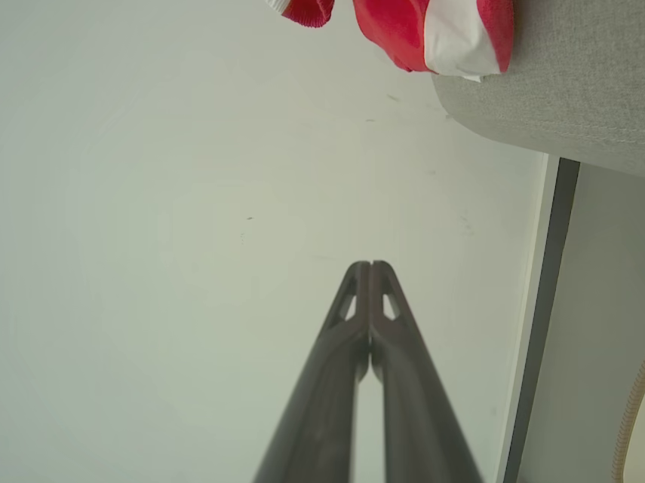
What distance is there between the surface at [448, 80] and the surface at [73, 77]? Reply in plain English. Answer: The surface at [73, 77] lies at a distance from the surface at [448, 80] of about 0.527 m.
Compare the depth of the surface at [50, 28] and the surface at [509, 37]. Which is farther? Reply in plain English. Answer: Of the surface at [50, 28] and the surface at [509, 37], the more distant from the viewpoint is the surface at [50, 28].
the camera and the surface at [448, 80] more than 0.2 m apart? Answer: yes
